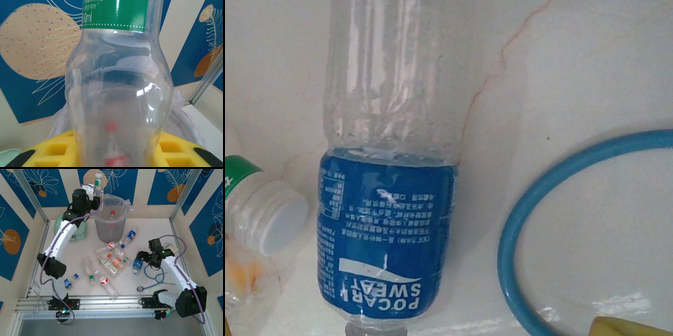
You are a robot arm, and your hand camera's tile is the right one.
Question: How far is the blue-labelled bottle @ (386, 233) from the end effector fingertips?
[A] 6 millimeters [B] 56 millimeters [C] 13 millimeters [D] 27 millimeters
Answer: B

